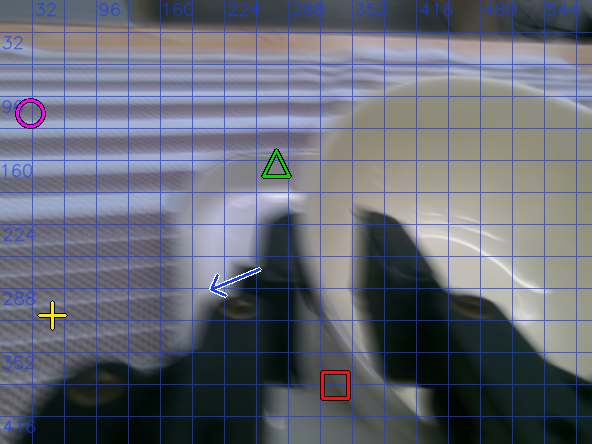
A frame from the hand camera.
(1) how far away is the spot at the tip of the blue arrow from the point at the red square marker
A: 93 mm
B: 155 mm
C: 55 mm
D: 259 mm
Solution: C: 55 mm
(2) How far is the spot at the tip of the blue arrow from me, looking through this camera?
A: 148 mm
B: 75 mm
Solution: A: 148 mm
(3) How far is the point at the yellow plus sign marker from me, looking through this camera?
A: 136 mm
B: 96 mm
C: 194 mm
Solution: A: 136 mm
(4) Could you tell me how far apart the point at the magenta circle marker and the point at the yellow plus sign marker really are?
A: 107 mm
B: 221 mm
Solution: A: 107 mm
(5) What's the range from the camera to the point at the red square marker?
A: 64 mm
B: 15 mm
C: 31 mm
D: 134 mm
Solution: D: 134 mm
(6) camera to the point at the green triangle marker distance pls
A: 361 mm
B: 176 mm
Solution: B: 176 mm
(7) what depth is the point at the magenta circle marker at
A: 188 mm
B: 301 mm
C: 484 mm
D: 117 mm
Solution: A: 188 mm
